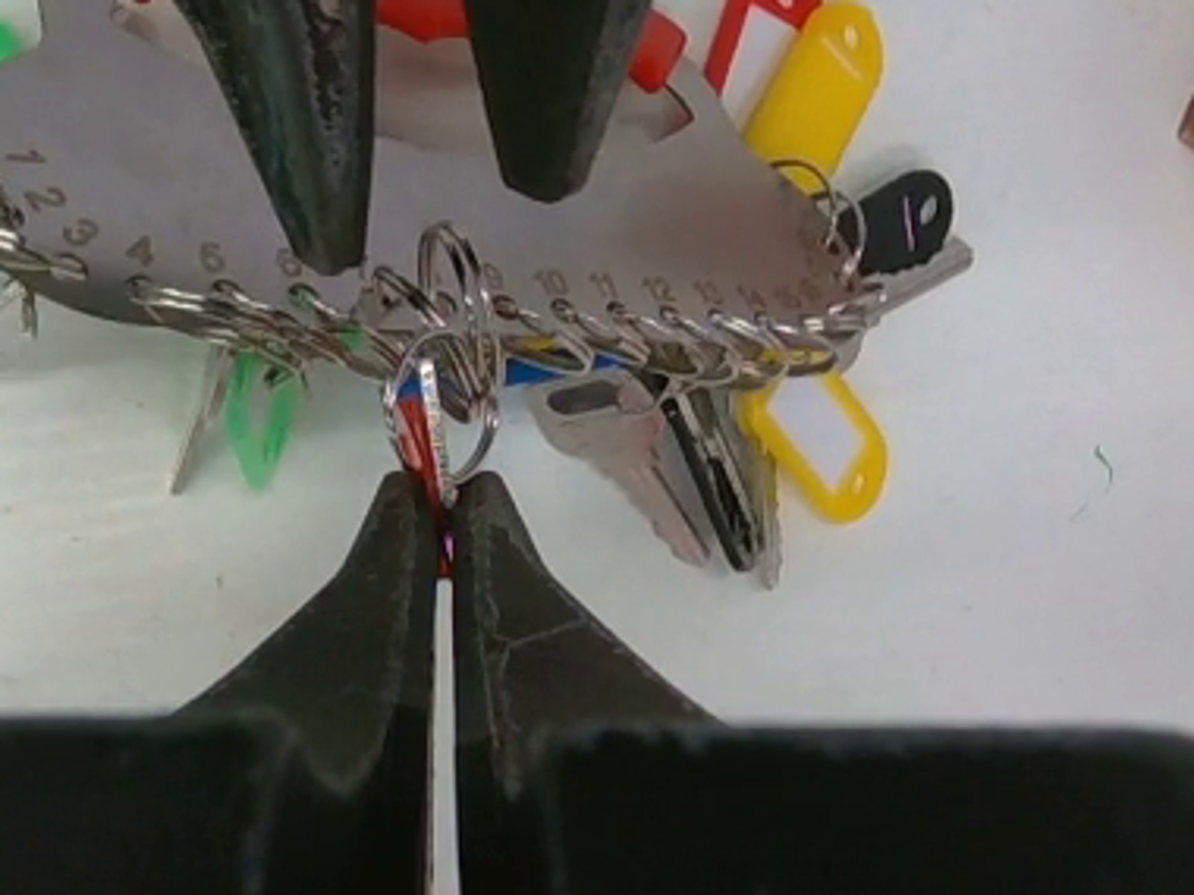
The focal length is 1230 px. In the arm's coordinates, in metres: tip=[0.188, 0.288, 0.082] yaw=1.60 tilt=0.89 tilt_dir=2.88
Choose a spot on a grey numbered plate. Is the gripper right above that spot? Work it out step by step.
Grey numbered plate: at (127, 177)
Spot straight below the gripper: (317, 433)
Error right in the image ~ -0.037 m
Error up in the image ~ 0.038 m
Image right, in the arm's axes = (cos(yaw), sin(yaw)) = (cos(1.60), sin(1.60)) = (-0.029, 1.000)
Image up, in the arm's axes = (-sin(yaw), cos(yaw)) = (-1.000, -0.029)
Move = error right * image right + error up * image up = -0.037 * (-0.029, 1.000) + 0.038 * (-1.000, -0.029) = (-0.037, -0.038) m
Goal = tip + move = (0.188, 0.288) + (-0.037, -0.038) = (0.151, 0.250) m
Distance to move = sqrt((-0.037)**2 + (-0.038)**2) = 0.053 m
Lined up (within 0.02 m)? 0.053 >= 0.02, so no
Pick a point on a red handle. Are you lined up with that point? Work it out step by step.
Red handle: at (419, 4)
Spot straight below the gripper: (317, 433)
Error right in the image ~ 0.014 m
Error up in the image ~ 0.073 m
Image right, in the arm's axes = (cos(yaw), sin(yaw)) = (cos(1.60), sin(1.60)) = (-0.029, 1.000)
Image up, in the arm's axes = (-sin(yaw), cos(yaw)) = (-1.000, -0.029)
Move = error right * image right + error up * image up = 0.014 * (-0.029, 1.000) + 0.073 * (-1.000, -0.029) = (-0.073, 0.012) m
Goal = tip + move = (0.188, 0.288) + (-0.073, 0.012) = (0.115, 0.300) m
Distance to move = sqrt((-0.073)**2 + 0.012**2) = 0.074 m
Lined up (within 0.02 m)? 0.074 >= 0.02, so no
